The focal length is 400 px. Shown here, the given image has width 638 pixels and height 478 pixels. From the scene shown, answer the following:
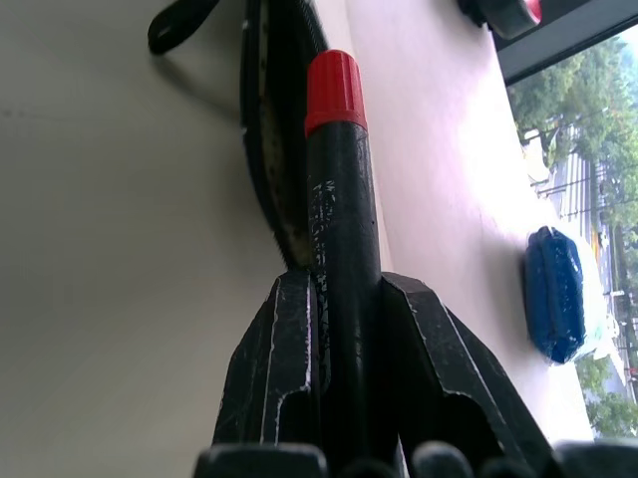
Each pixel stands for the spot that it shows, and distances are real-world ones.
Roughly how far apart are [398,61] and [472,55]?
0.859 feet

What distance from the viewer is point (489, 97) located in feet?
1.950

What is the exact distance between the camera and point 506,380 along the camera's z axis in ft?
0.198

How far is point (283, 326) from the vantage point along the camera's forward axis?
2.65 inches

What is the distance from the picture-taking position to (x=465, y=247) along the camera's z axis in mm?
387

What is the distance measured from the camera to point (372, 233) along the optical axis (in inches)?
3.75

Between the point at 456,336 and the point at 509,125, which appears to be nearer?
the point at 456,336

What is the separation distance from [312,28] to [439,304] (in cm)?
12.7

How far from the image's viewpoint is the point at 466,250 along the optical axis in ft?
1.272

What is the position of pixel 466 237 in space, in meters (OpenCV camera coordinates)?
(0.152, -0.001, 0.395)

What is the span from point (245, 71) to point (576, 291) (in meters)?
0.411

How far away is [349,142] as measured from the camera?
0.340 feet

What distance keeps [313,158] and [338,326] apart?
0.152 ft

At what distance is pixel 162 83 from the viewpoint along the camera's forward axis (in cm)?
19.2

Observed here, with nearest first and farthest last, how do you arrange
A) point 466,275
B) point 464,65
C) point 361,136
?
point 361,136
point 466,275
point 464,65

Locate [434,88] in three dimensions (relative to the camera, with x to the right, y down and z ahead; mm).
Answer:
(136, -171, 444)

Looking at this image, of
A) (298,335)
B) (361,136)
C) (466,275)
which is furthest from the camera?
(466,275)

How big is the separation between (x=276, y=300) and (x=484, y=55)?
69.6cm

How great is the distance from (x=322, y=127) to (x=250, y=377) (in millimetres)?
70

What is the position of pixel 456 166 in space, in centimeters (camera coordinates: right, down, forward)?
(15.4, -7.8, 42.7)

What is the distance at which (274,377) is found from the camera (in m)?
0.058

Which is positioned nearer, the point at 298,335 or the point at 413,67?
the point at 298,335

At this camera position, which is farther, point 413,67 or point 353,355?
point 413,67
